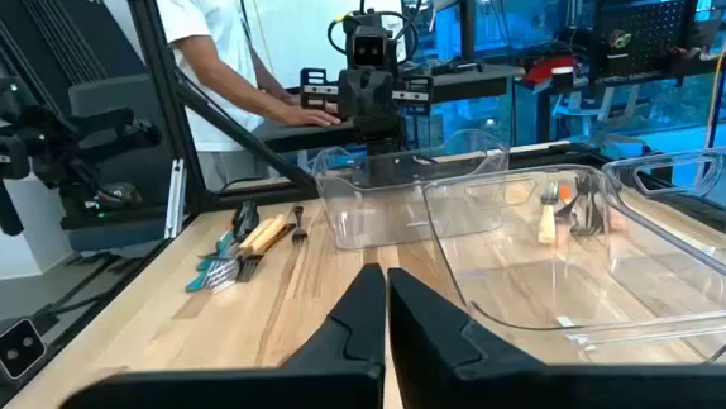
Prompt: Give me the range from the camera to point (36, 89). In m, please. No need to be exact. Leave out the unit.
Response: 2.40

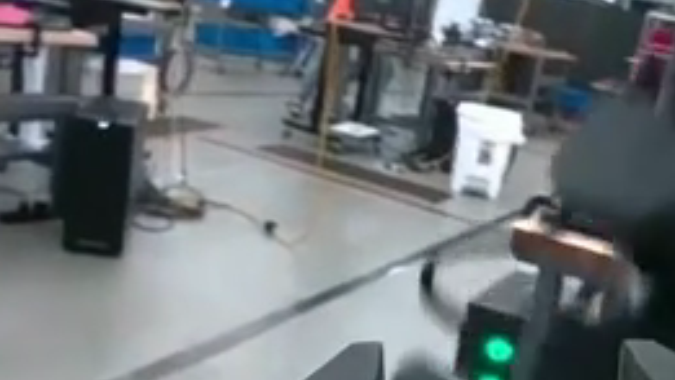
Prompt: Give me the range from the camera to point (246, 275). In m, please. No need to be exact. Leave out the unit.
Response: 3.72

